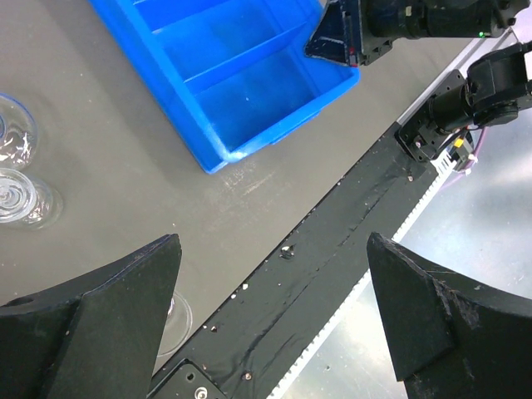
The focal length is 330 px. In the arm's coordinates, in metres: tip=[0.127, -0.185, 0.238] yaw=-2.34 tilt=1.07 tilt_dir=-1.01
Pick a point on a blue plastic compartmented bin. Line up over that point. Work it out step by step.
Blue plastic compartmented bin: at (224, 66)
Where the gripper would land: (192, 245)
Error right in the image ~ 0.022 m
Error up in the image ~ 0.195 m
Image right, in the arm's axes = (cos(yaw), sin(yaw)) = (cos(-2.34), sin(-2.34)) = (-0.696, -0.718)
Image up, in the arm's axes = (-sin(yaw), cos(yaw)) = (0.718, -0.696)
Move = error right * image right + error up * image up = 0.022 * (-0.696, -0.718) + 0.195 * (0.718, -0.696) = (0.125, -0.152) m
Target = tip + move = (0.127, -0.185) + (0.125, -0.152) = (0.252, -0.337) m
Length of the move = sqrt(0.125**2 + (-0.152)**2) = 0.197 m
Already lined up (within 0.02 m)? 0.197 >= 0.02, so no
